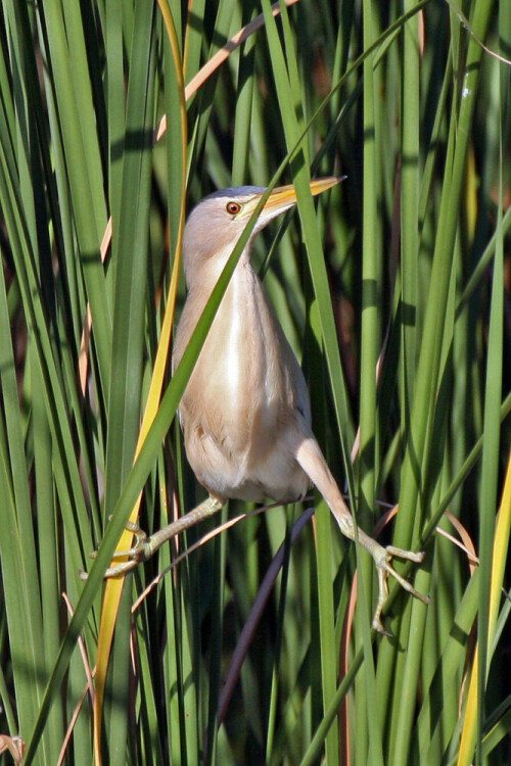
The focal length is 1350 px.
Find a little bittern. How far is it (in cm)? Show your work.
Location: (248, 386)
Edges: (212, 196), (377, 628)
Size in pixels = sqrt((377 - 212)^2 + (628 - 196)^2) = 462 px
Actual size ≈ 24.0 cm
Depth = focal length * actual size / size in pixels = 1350 * 24.0 / 462 = 70.1 cm
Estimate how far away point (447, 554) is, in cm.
69.4
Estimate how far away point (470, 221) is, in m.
0.663
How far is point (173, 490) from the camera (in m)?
0.655
